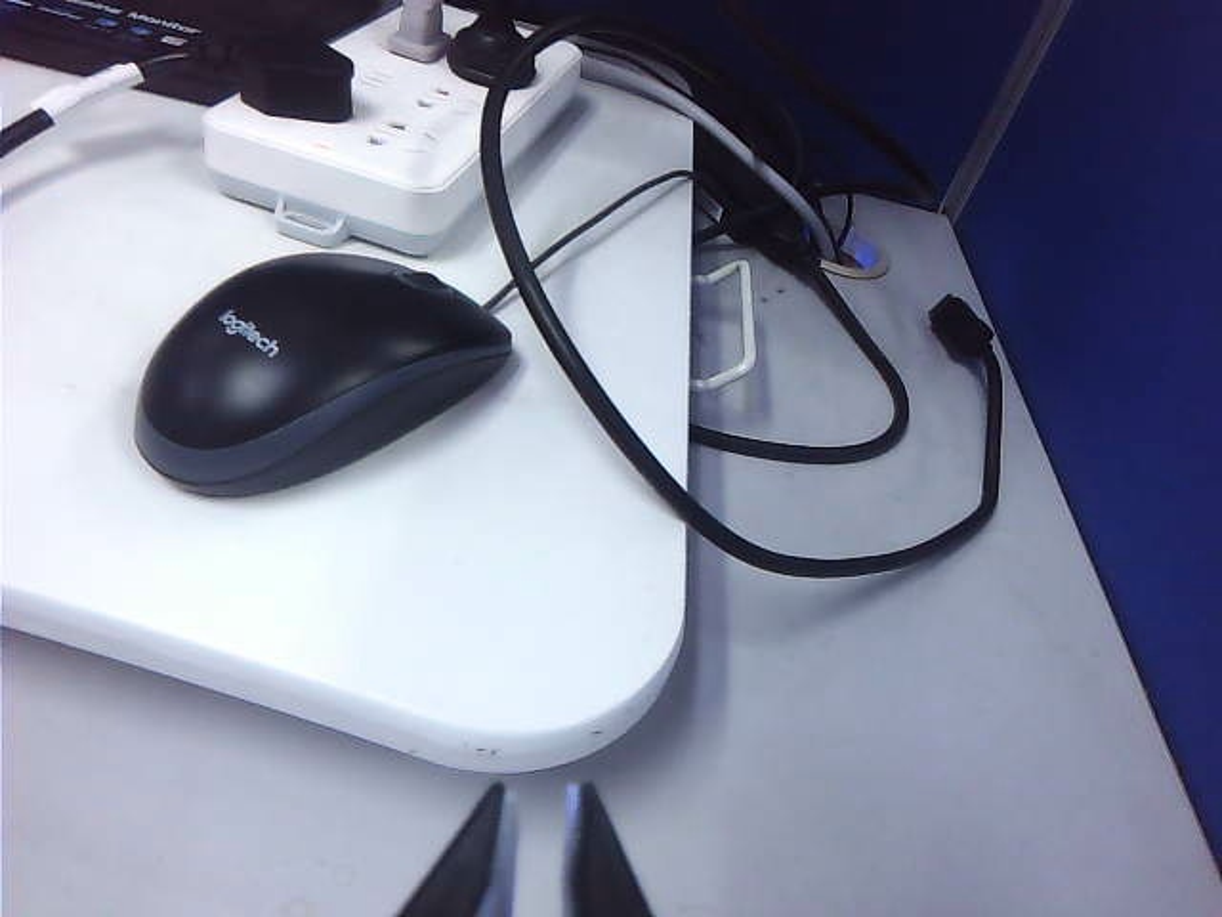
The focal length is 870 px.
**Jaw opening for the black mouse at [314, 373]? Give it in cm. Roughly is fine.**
6 centimeters

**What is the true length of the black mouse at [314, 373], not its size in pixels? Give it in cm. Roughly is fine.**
10 centimeters

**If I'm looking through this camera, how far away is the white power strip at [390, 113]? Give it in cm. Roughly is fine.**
33 centimeters

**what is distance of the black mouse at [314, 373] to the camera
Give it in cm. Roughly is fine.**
22 centimeters

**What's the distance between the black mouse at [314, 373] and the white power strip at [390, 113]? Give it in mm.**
160 millimeters

